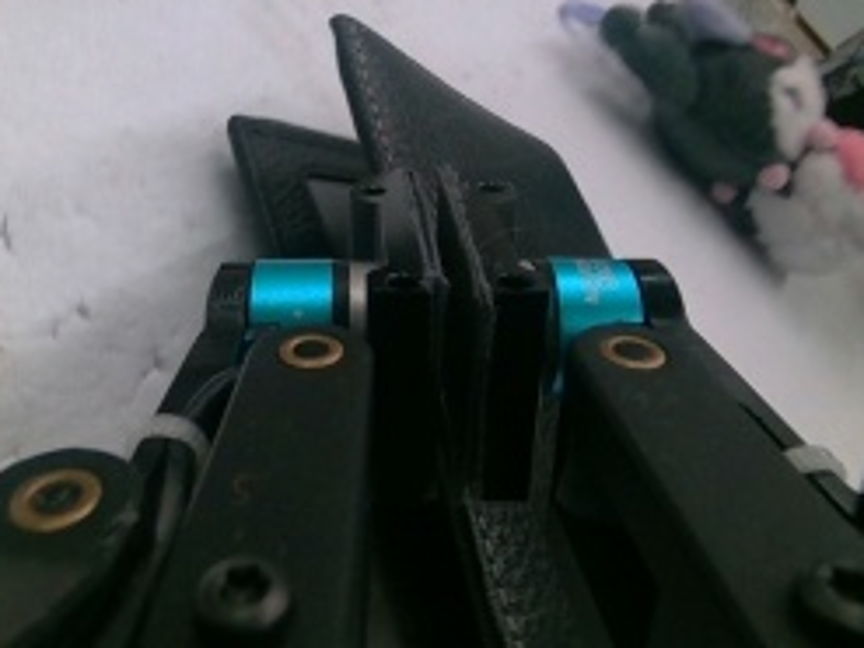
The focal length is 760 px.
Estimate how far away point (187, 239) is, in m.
0.136
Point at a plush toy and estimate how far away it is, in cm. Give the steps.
Location: (802, 180)
Edges: (657, 5), (856, 254)
Size in the image = sqrt((856 - 657)^2 + (254 - 5)^2) = 319 px
Physical size ≈ 12.0 cm
Depth = focal length * physical size / size in the image = 760 * 12.0 / 319 = 28.6 cm
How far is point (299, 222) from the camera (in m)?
0.133
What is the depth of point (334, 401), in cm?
6.7
